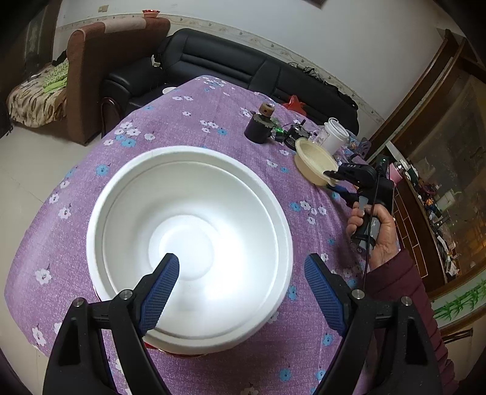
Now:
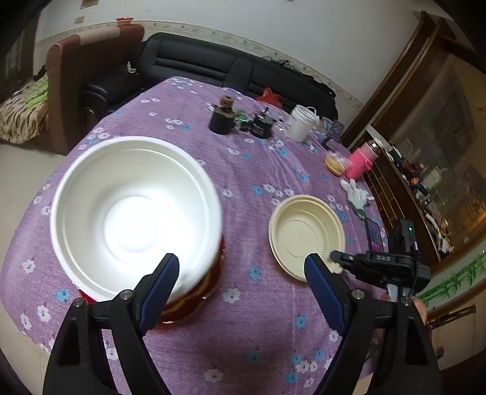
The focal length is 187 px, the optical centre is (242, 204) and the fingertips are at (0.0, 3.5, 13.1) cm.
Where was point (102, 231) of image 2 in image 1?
[146, 250]
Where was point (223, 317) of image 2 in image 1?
[262, 338]
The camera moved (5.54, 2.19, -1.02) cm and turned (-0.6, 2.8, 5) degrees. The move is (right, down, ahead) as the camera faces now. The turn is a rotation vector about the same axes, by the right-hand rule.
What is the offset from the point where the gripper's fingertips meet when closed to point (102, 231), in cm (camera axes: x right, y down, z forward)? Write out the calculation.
Match in image 1: (146, 250)
Lens distortion: too large to triangulate
Depth by eye ≈ 14.3 cm
Right of the camera ≈ -13.6 cm
Down from the camera ≈ 2.6 cm
From the fingertips = (right, down, depth) − fingertips = (-13.6, 2.6, 14.3) − (0.0, 3.5, 13.1) = (-13.6, -0.9, 1.2) cm
Between the fingers? no
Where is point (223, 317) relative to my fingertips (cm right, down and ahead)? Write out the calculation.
Match in image 1: (262, 338)
Lens distortion: too large to triangulate
Depth by eye ≈ 20.8 cm
Right of the camera ≈ -2.4 cm
Down from the camera ≈ 14.6 cm
From the fingertips = (right, down, depth) − fingertips = (-2.4, 14.6, 20.8) − (0.0, 3.5, 13.1) = (-2.4, 11.1, 7.7) cm
Between the fingers? no
